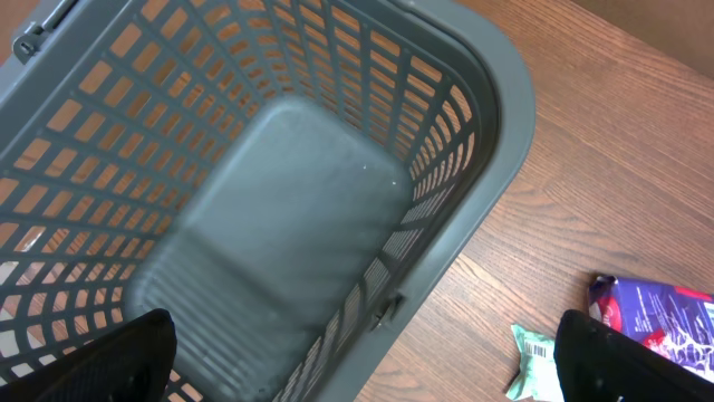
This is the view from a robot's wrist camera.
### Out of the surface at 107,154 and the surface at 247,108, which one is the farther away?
the surface at 247,108

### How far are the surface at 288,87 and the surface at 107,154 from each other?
22.0cm

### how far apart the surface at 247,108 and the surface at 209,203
13.2cm

